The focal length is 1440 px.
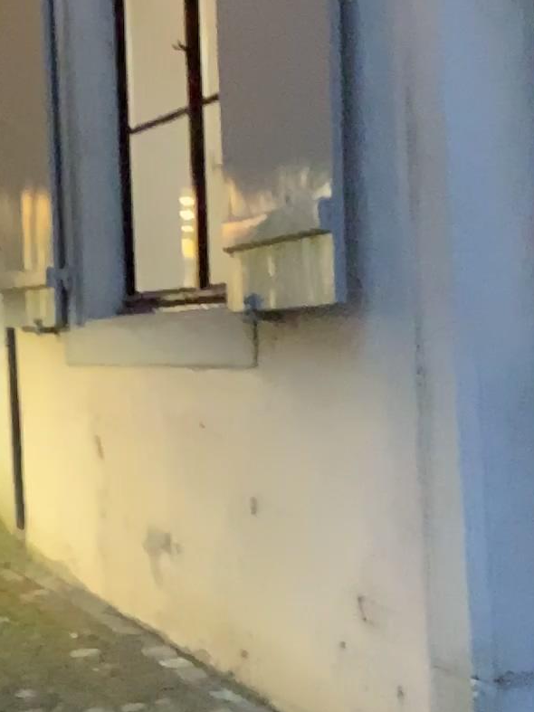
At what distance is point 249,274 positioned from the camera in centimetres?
355

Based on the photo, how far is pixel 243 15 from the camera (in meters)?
3.64

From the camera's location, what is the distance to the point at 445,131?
9.80ft

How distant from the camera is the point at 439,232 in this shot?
9.87ft

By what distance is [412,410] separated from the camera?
3.06 metres

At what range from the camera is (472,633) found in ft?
10.1

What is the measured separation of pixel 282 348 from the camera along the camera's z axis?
11.8 feet

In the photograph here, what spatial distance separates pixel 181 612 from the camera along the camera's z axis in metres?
4.34

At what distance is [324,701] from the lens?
3548 millimetres
